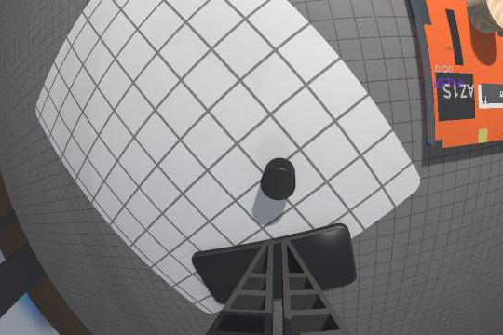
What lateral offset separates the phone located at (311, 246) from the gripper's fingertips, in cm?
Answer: Close to 3.1 cm to the right.
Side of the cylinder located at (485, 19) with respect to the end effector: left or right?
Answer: I'd say right.
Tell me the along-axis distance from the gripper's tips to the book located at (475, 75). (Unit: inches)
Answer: 3.4 in from the fingertips.
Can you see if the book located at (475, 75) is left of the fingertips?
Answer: no
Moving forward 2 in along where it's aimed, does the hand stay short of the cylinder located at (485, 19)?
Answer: yes
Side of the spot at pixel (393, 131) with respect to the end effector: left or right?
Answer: That's right.
